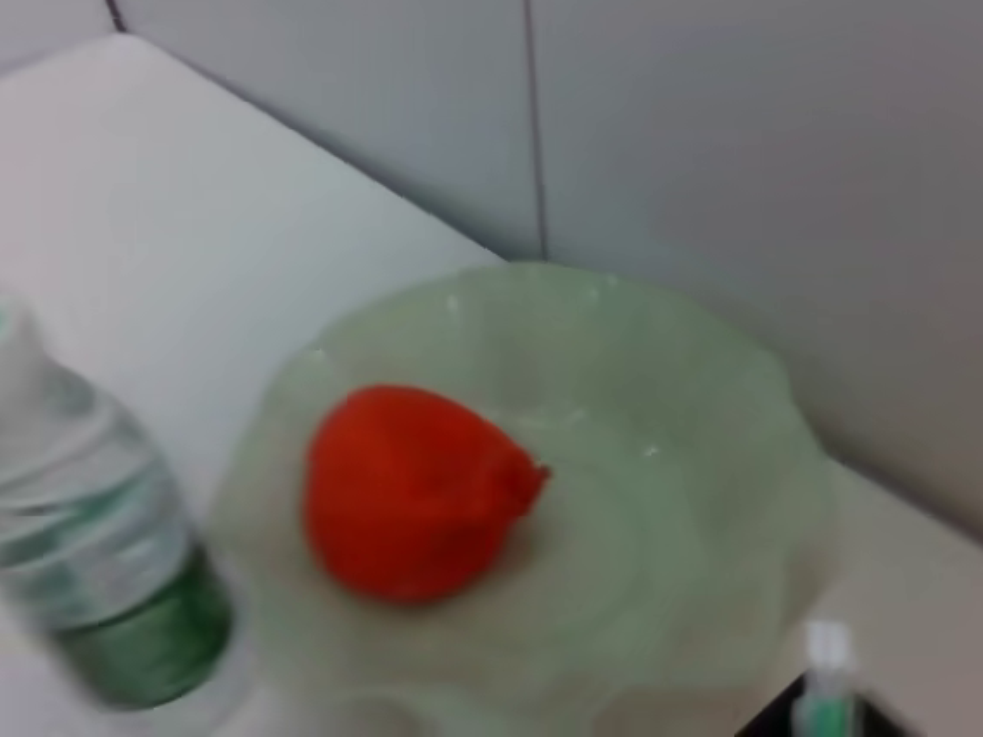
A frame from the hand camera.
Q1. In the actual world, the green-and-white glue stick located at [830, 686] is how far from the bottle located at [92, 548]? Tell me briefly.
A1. Best guess: 0.200 m.

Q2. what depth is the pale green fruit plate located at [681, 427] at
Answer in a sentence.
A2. It's 0.434 m away.

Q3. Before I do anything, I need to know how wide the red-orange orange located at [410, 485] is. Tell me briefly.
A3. The red-orange orange located at [410, 485]: about 0.080 m.

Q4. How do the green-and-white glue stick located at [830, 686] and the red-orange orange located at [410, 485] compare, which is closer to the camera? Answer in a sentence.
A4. The green-and-white glue stick is closer.

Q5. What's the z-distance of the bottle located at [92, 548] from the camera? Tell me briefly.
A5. 0.292 m, roughly.

